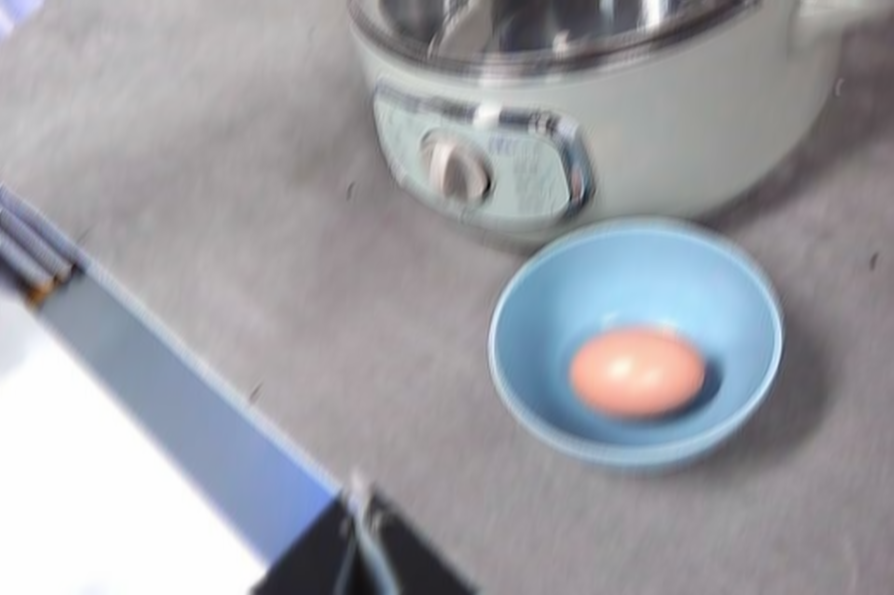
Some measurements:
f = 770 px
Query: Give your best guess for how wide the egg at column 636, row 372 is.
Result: 4.2 cm
